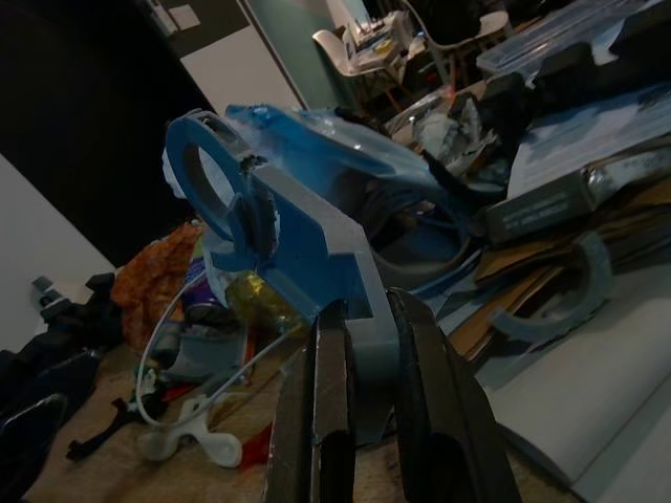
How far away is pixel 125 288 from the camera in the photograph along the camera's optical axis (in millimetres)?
491

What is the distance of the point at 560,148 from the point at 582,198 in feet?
0.14

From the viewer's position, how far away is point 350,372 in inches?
2.98

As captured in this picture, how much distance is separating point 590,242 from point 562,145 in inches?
2.64

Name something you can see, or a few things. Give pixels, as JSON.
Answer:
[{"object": "white looped cable", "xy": [173, 363]}]

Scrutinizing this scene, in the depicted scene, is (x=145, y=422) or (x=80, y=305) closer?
(x=145, y=422)

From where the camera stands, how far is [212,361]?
358mm

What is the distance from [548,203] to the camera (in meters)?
0.22

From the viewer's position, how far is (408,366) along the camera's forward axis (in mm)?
78

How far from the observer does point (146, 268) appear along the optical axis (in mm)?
490

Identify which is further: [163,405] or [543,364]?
[163,405]

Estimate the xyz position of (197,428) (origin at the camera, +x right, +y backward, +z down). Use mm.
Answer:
(-95, -291, 123)

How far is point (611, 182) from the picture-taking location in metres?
0.19

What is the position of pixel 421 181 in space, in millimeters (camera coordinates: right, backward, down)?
(52, -264, -41)

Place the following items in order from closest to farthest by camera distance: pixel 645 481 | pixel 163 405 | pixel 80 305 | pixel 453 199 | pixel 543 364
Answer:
pixel 645 481 → pixel 543 364 → pixel 453 199 → pixel 163 405 → pixel 80 305

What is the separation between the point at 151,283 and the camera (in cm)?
47.5

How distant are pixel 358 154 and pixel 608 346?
16.6 centimetres

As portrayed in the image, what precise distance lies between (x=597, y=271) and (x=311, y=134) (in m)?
0.18
